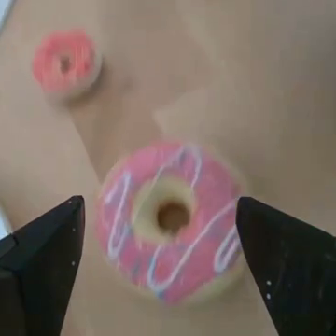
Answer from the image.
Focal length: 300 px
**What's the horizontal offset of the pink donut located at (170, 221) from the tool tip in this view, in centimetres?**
Right 1.1cm.

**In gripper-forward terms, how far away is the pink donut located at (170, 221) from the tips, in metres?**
0.048m.

